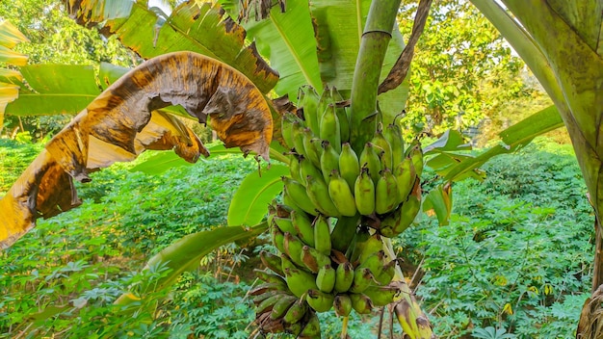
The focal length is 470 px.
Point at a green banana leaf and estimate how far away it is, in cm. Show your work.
Location: (192, 253)
Edge pixels: (115, 301), (265, 222)
Apparent size = √((265 − 115)² + (301 − 222)²) = 170 px
True size ≈ 42.0 cm
Distance from the camera = focal length × true size / apparent size = 470 × 42.0 / 170 = 116.1 cm
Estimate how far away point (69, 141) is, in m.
0.756
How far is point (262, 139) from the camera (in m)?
0.789
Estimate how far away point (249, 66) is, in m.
1.012
